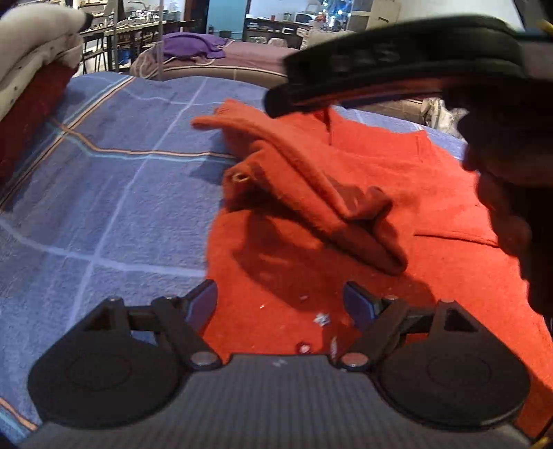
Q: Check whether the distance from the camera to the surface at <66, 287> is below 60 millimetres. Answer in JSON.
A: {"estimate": false}
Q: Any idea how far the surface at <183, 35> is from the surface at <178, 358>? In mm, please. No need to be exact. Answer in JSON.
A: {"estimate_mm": 1013}
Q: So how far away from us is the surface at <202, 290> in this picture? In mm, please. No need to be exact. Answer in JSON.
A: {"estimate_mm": 117}
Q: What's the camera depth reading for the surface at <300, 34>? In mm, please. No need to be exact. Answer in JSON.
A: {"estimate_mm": 3335}
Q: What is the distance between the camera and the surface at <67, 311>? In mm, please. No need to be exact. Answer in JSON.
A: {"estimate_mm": 135}
